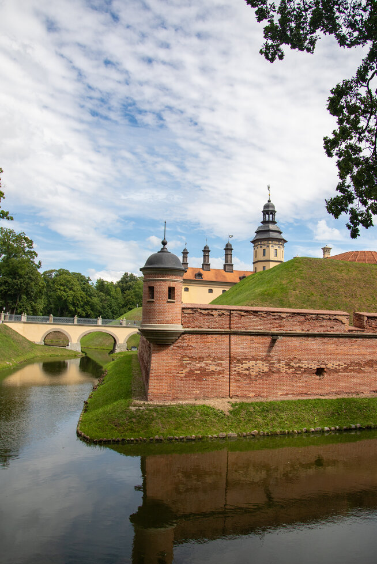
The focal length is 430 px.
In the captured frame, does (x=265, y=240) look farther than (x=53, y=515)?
Yes

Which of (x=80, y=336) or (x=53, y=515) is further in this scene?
(x=80, y=336)

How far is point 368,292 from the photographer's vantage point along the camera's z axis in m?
26.6

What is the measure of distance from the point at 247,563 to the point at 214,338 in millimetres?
8323

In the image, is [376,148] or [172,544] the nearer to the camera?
[172,544]

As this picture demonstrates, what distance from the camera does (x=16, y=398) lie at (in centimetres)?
1941

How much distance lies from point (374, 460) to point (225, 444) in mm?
3949

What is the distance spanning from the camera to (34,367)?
33.7 m

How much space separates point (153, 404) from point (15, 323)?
1449 inches

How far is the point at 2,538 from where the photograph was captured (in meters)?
7.03

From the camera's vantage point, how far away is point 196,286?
207 ft

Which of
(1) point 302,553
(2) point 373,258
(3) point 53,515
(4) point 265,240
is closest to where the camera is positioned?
(1) point 302,553

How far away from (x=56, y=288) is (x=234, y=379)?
58463mm

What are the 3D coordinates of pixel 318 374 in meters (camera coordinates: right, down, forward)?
(4.75, 3.37, 15.48)

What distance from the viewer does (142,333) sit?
14090 millimetres

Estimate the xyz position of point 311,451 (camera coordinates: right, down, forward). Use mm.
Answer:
(3357, 4630, 11604)

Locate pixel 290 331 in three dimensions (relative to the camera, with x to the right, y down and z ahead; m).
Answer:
(3.66, 1.77, 15.16)

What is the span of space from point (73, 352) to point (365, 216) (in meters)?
42.1

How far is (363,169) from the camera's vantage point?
9.04 meters

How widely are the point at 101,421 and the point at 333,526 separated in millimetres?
7780

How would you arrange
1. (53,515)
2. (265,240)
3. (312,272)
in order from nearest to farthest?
(53,515), (312,272), (265,240)

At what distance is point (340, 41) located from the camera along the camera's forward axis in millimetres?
8562

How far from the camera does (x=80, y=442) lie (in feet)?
41.2
